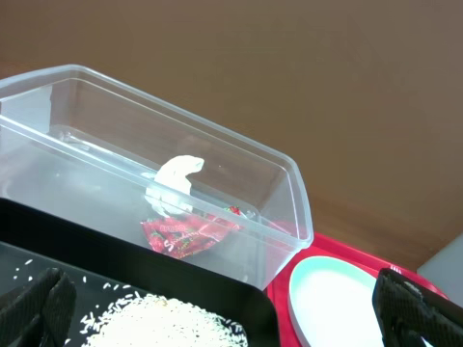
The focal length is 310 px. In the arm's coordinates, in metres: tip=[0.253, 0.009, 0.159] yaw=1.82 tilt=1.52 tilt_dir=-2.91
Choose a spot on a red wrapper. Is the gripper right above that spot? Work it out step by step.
Red wrapper: pixel (179, 237)
Going straight down, the gripper lands: below the picture
Gap right in the picture ≈ 0.005 m
Gap up in the picture ≈ 0.147 m
Picture right, in the arm's axes = (cos(yaw), sin(yaw)) = (cos(1.82), sin(1.82)) = (-0.247, 0.969)
Picture up, in the arm's axes = (-sin(yaw), cos(yaw)) = (-0.969, -0.247)
Move = gap right * picture right + gap up * picture up = 0.005 * (-0.247, 0.969) + 0.147 * (-0.969, -0.247) = (-0.144, -0.031) m
New position = tip + move = (0.253, 0.009) + (-0.144, -0.031) = (0.109, -0.022) m
Length of the move = sqrt((-0.144)^2 + (-0.031)^2) = 0.147 m
Lined up (within 0.02 m)? 0.147 >= 0.02, so no
